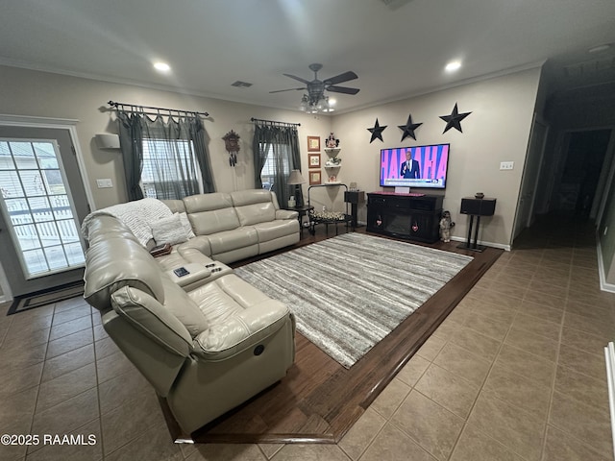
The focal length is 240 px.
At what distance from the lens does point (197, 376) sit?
1163 millimetres

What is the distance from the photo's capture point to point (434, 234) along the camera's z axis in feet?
13.7

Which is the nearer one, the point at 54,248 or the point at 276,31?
the point at 276,31

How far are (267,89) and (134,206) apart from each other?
8.70ft

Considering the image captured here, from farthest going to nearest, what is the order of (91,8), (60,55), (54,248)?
(54,248), (60,55), (91,8)

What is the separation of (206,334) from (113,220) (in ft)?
5.53

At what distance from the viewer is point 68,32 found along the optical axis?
2.10 metres

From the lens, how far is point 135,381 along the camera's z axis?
1663 millimetres

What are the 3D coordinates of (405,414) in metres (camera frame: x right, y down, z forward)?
(0.57, 1.07, 1.38)

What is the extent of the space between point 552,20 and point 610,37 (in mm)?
914

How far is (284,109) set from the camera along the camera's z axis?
4883 mm

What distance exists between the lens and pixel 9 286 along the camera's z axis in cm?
275

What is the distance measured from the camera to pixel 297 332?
2.07 metres

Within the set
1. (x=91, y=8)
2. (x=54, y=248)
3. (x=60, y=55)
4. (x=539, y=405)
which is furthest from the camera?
(x=54, y=248)

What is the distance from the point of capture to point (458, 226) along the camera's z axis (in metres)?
4.21

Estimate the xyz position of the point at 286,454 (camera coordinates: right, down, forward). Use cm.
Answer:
(-10, 114, 120)

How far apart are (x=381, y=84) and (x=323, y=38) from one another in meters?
1.81

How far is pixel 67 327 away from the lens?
2.29 m

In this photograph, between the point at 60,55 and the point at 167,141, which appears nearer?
the point at 60,55

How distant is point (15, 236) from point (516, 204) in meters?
6.62

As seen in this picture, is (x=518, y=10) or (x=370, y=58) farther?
(x=370, y=58)

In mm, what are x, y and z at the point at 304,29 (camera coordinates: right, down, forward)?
(-31, -1845, 2170)

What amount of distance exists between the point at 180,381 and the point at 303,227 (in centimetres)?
431
